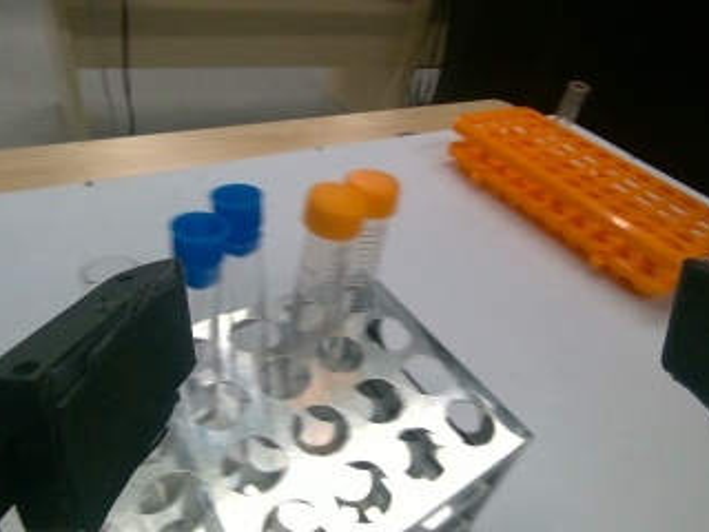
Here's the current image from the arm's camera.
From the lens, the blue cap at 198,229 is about 14 cm away.
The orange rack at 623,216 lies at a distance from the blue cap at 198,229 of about 34 cm.
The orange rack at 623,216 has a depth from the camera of 37 cm.
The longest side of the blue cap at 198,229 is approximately 2 cm.
